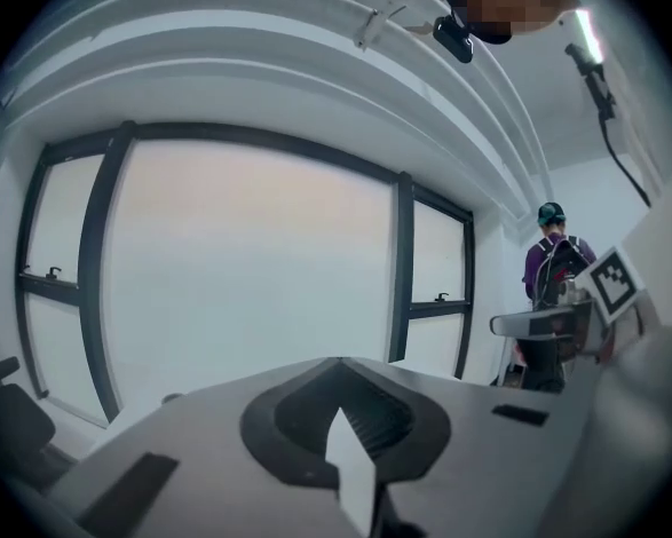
In this picture, how far from the camera is the spot at pixel [213, 264]?
Answer: approx. 67.1 centimeters
Camera-to-spot at pixel [382, 262] range?
Answer: approx. 102.9 centimeters
What's the camera depth reading for the spot at pixel [476, 346]?
Answer: approx. 126.1 centimeters
Is the spot at pixel [250, 191] less than 58 centimeters out from the lens? (Y/N)
Answer: N
